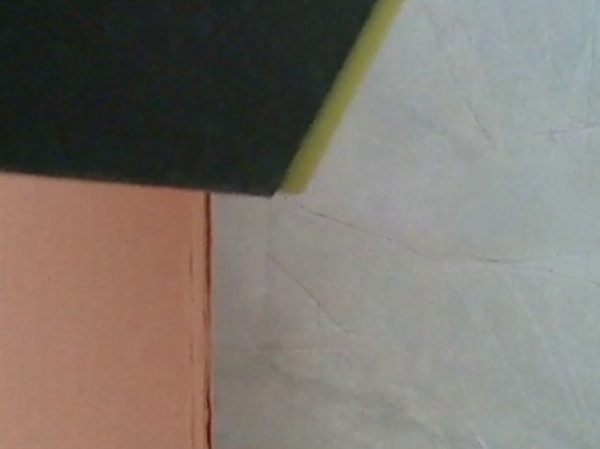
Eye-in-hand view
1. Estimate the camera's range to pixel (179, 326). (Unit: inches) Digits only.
6.7
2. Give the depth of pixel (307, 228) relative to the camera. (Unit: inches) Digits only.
7.0
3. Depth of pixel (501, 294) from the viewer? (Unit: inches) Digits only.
6.9
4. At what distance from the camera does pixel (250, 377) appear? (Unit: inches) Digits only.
6.5
